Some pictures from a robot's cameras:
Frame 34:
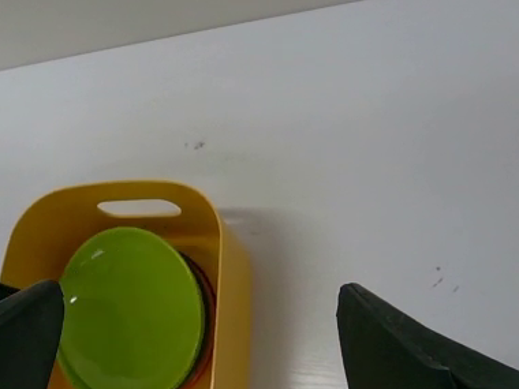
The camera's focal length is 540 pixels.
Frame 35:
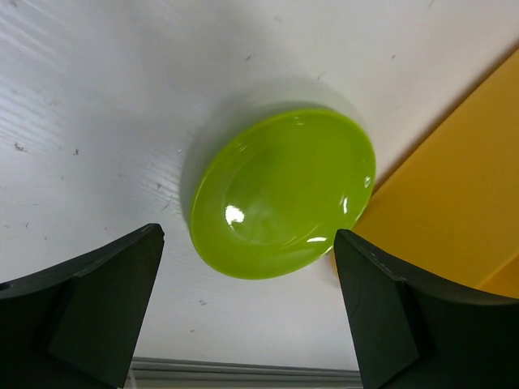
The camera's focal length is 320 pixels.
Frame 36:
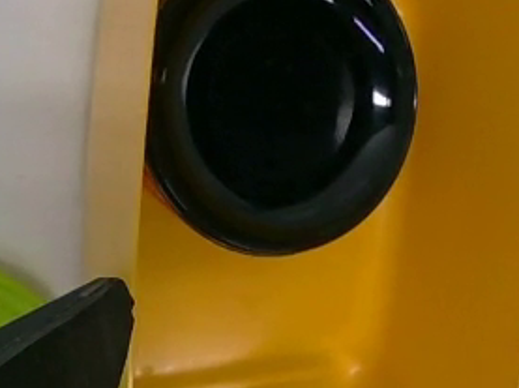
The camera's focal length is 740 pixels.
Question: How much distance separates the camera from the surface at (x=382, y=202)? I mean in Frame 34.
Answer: 49.3 centimeters

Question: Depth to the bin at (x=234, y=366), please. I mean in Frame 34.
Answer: 41.9 centimeters

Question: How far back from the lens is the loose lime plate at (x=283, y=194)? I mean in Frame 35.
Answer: 24.4 centimeters

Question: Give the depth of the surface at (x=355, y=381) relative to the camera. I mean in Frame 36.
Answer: 45.6 centimeters

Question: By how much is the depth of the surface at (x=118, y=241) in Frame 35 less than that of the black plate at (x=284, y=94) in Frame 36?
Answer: 24.5 centimeters

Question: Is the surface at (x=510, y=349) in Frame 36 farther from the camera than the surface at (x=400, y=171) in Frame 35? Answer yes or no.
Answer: yes

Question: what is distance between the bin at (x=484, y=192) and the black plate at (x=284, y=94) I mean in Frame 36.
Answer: 12.3 centimeters

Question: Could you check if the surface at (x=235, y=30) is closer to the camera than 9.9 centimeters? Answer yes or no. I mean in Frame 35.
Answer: no

